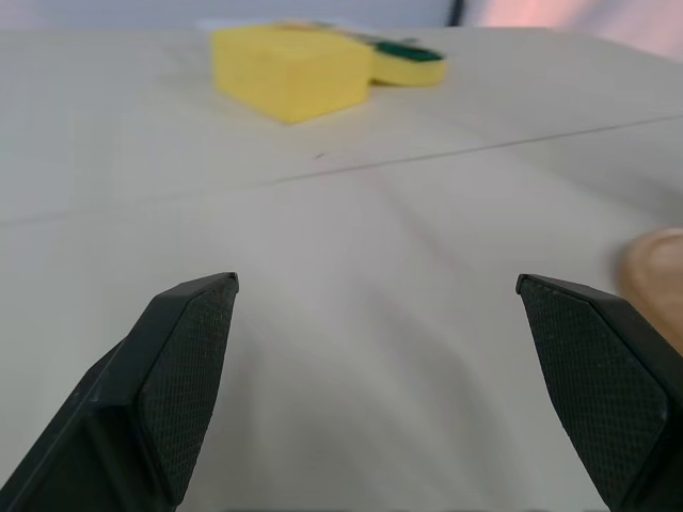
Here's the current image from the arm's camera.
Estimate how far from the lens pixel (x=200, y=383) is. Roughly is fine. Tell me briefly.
I'd say 77 mm.
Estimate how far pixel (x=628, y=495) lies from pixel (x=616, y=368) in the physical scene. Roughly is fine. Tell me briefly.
Straight line: 19 mm.
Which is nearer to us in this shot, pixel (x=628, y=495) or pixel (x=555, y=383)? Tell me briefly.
Pixel (x=628, y=495).
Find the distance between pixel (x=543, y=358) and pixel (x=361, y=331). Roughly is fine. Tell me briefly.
It's about 82 mm.
